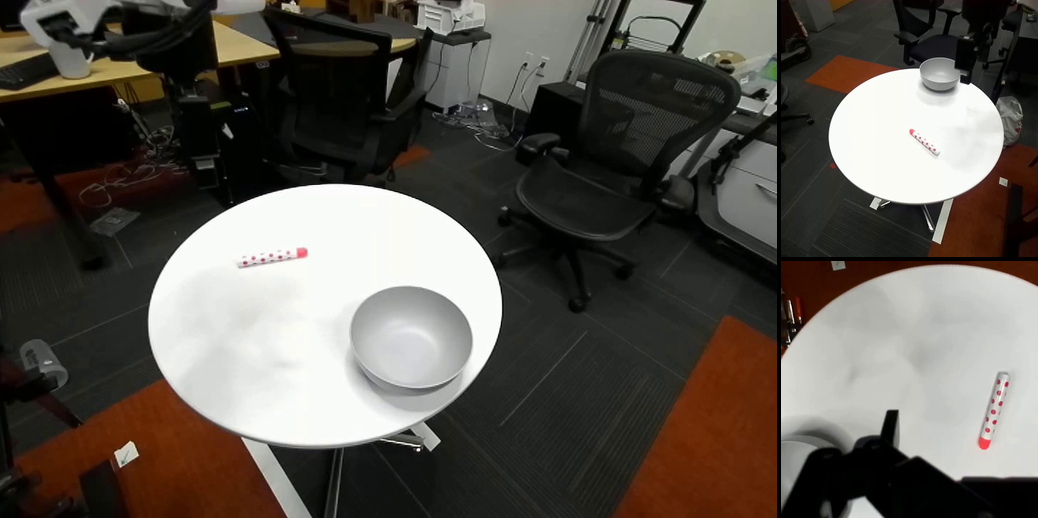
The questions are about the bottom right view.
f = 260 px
The marker at column 994, row 411 lies at roughly 15.6 in from the camera.
The range from the camera to the surface at column 1005, row 437 is 16.4 in.
Weighing the surface at column 905, row 316 against the surface at column 806, row 302 for camera distance, the nearer is the surface at column 905, row 316.
Judging by eye, the surface at column 901, row 429 is 16.7 in from the camera.
From the lens, the surface at column 952, row 429 is about 16.5 in away.
From where the picture was taken, the surface at column 823, row 343 is about 15.5 in away.
The distance from the camera to the surface at column 985, row 280 comes out to 14.1 in.
